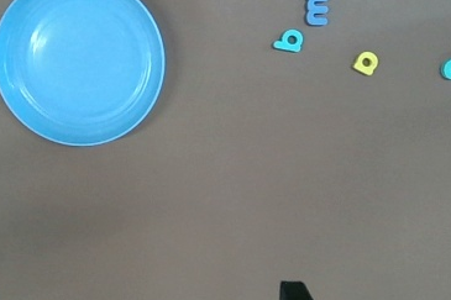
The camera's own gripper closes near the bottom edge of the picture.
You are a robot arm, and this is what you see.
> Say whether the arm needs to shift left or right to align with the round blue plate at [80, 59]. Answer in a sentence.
The round blue plate at [80, 59] is positioned to the gripper's left.
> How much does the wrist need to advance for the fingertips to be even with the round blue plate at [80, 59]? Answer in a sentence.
The remaining forward travel before the fingers are even with the round blue plate at [80, 59] is 41.1 cm.
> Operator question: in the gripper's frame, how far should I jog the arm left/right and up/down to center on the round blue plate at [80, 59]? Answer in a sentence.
To line the gripper up with the round blue plate at [80, 59] in its own frame, it should move 9.7 cm to the left and 8.8 cm up.
